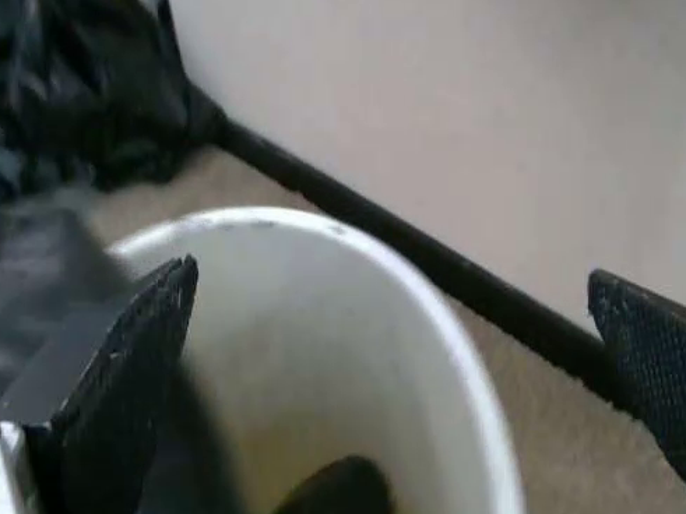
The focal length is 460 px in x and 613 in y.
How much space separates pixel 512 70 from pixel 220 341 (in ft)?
0.992

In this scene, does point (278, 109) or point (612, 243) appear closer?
point (612, 243)

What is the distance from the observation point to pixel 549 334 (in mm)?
501

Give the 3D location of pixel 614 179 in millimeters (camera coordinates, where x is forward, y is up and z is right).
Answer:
(387, 49, 227)

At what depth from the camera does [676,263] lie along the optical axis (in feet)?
1.258

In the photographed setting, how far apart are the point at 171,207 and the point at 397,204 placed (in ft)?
1.120

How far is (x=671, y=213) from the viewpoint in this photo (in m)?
0.369

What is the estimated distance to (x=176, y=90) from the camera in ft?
2.375

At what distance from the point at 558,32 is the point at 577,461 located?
1.017 feet

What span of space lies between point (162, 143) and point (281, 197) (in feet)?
0.704

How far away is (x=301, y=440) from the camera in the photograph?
1.044 ft

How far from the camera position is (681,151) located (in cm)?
34.6

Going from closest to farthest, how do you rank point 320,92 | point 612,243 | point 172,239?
point 172,239, point 612,243, point 320,92

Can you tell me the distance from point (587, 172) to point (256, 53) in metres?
0.428

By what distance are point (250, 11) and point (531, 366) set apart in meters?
0.476

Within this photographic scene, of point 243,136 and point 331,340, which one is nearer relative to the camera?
point 331,340

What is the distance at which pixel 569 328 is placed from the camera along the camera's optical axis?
0.484m

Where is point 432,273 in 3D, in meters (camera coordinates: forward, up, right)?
(0.568, -0.015, 0.110)

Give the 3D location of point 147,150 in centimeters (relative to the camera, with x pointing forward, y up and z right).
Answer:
(72.0, 12.8, -31.3)

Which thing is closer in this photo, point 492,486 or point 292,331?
point 492,486

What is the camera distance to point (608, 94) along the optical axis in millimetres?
362

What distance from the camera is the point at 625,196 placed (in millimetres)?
387

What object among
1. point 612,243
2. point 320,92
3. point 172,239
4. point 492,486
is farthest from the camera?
point 320,92
